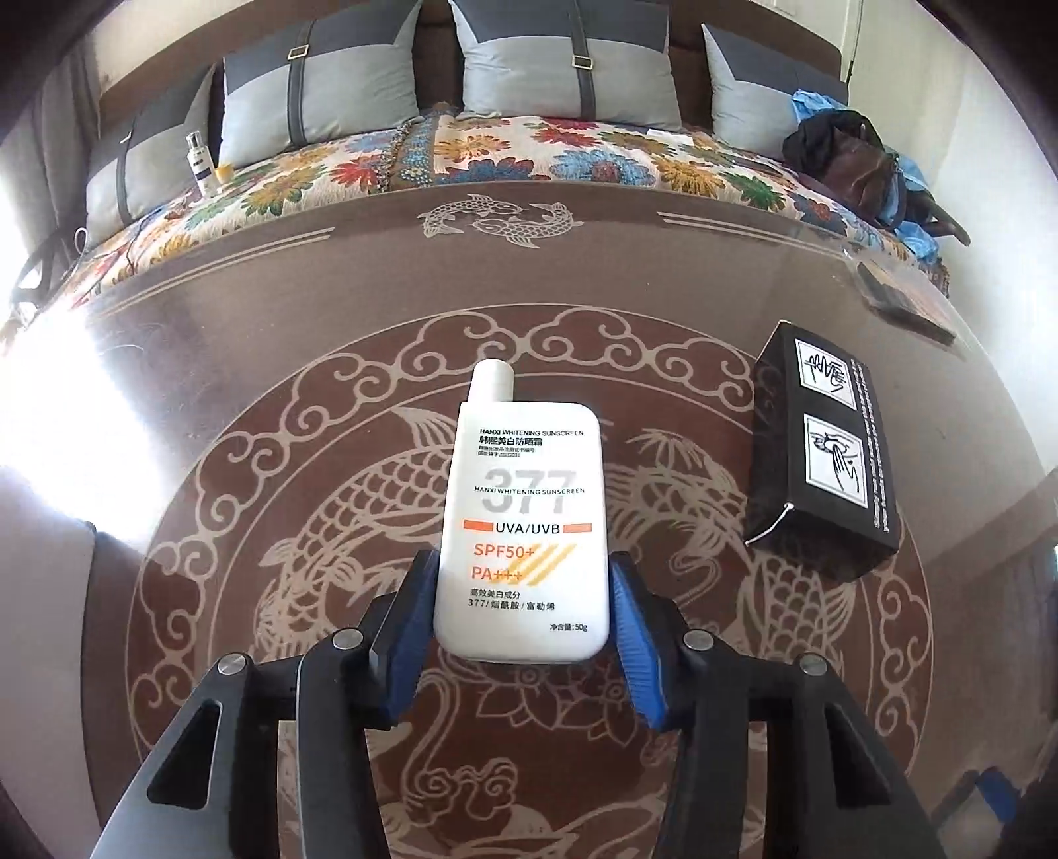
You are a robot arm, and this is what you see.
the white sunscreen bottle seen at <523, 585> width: 4.6 centimetres.
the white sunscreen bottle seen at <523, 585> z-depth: 10.3 centimetres.
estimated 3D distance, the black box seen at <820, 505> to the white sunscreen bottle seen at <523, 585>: 9.8 centimetres.
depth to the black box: 10.4 centimetres.
